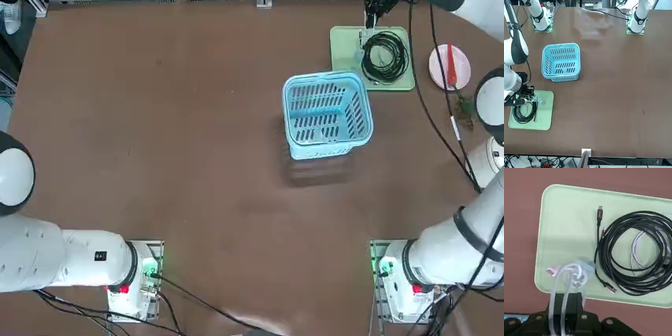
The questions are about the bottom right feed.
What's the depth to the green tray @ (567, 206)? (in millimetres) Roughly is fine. 357 millimeters.
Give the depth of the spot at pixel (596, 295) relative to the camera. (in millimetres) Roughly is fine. 391 millimeters.
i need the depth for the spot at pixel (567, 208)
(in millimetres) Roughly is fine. 357 millimeters.
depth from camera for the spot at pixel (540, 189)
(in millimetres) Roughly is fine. 348 millimeters.
